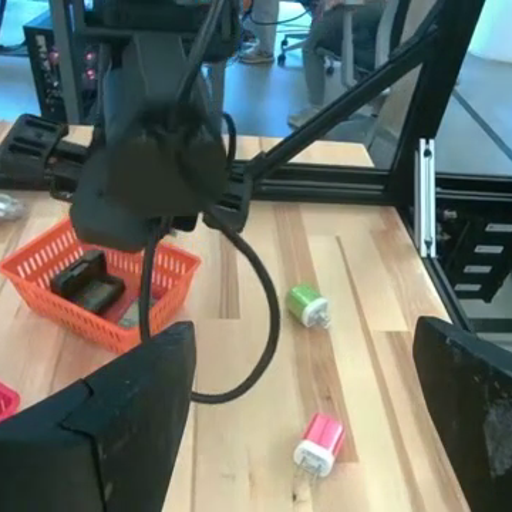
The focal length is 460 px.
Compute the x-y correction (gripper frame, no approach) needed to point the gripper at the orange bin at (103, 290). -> 17.8 centimeters left, 13.0 centimeters down
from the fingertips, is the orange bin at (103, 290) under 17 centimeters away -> no
